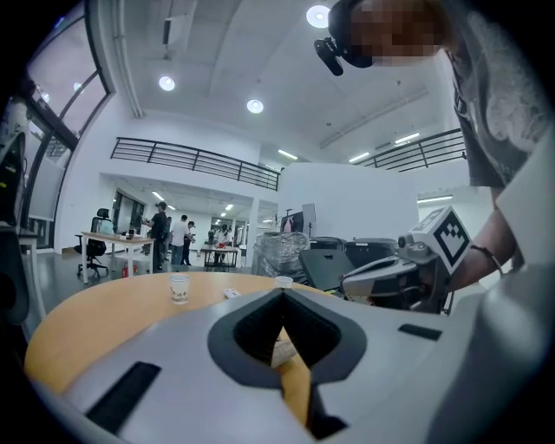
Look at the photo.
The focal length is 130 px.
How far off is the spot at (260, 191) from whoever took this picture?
425.9cm from the camera.
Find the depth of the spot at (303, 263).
84.6cm, roughly.
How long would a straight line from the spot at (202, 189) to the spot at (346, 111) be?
524.0cm
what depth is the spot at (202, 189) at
Estimated at 358.0cm.
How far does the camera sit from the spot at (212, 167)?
I'd say 362.2cm.
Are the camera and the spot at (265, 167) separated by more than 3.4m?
yes
